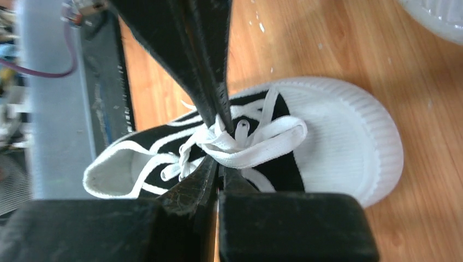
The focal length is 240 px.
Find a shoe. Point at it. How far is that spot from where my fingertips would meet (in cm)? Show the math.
Where the fingertips would meet: at (219, 158), depth ≈ 14.9 cm
Shoe: at (314, 142), depth ≈ 12.9 cm
Forward = object depth - fingertip depth = 12.9 - 14.9 = -2.0 cm
Right of the fingertips ≈ 5.3 cm
Down from the fingertips ≈ -1.1 cm
Total distance = √(forward² + right² + down²) = √((-2.0)² + 5.3² + (-1.1)²) = 5.8 cm
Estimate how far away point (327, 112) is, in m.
0.126
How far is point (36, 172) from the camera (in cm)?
61.7
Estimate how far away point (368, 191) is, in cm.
11.8
